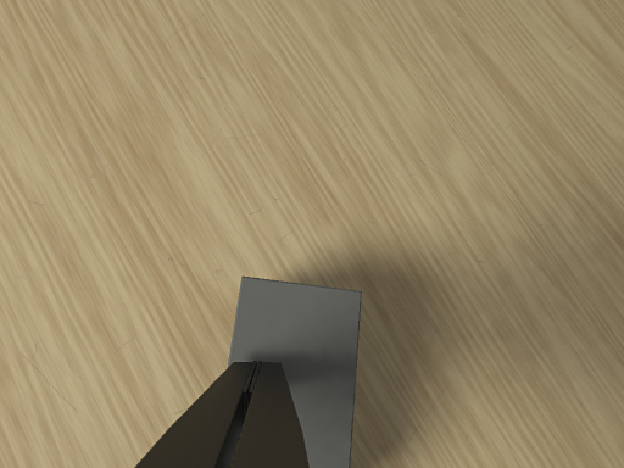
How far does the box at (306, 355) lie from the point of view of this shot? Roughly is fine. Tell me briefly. Roughly 16 centimeters from the viewpoint.
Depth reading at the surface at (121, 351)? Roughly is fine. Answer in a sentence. It's about 22 centimeters away.
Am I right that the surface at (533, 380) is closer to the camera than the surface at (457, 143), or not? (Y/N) Y
